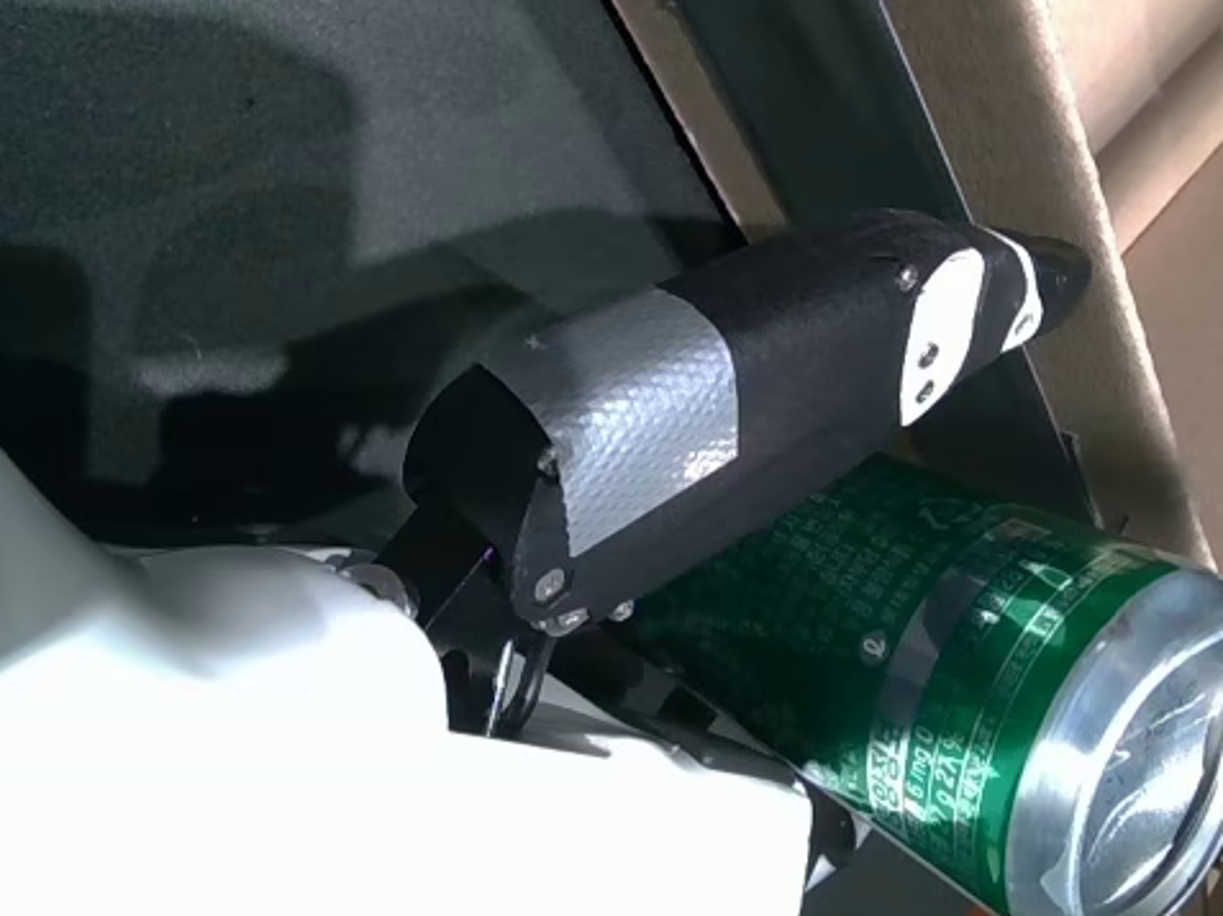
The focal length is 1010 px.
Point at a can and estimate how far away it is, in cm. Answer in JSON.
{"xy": [1011, 681], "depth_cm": 11.7}
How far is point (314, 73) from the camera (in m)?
0.170
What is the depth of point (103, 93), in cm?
15.2
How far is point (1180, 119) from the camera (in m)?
0.302
